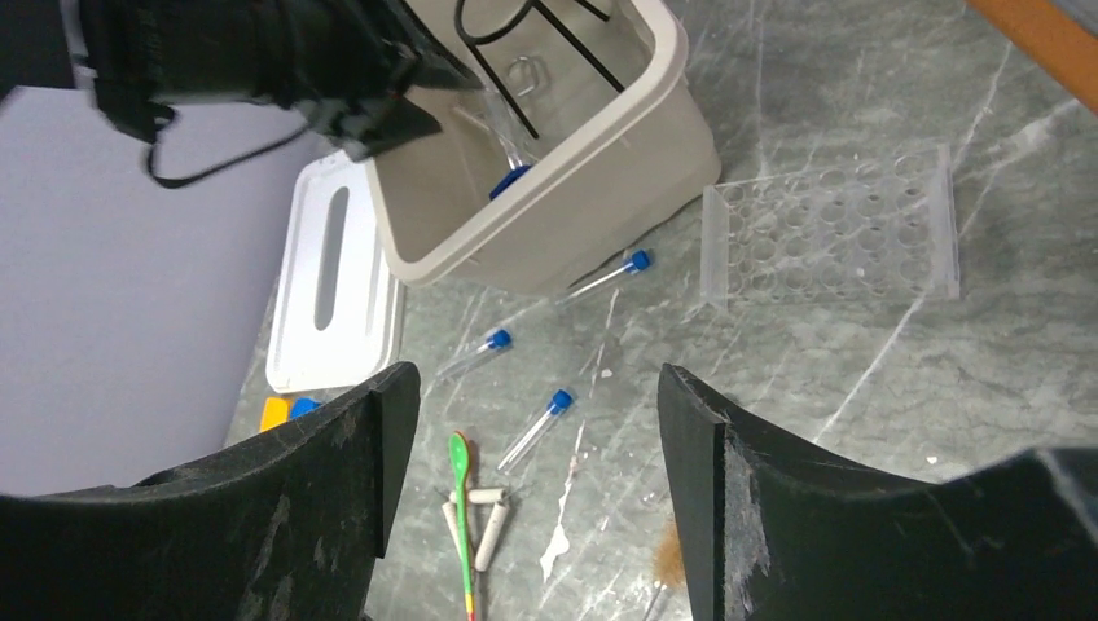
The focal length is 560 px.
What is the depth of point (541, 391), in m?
0.44
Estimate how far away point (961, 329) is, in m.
0.29
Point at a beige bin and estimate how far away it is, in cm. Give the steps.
Position in the image: (627, 162)
Opposite edges: (388, 261), (686, 55)
Size in the image = √((686 - 388)² + (261 - 55)²) = 362 px
Real size ≈ 20.5 cm
Depth = focal length · real size / size in the image = 560 · 20.5 / 362 = 31.7 cm
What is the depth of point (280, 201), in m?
0.73
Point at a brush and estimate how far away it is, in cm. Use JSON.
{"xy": [668, 569], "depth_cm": 35.0}
